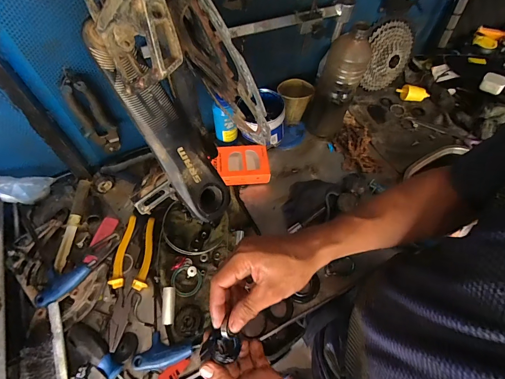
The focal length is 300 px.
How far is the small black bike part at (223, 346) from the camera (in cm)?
35.1
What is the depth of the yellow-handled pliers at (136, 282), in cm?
50.6
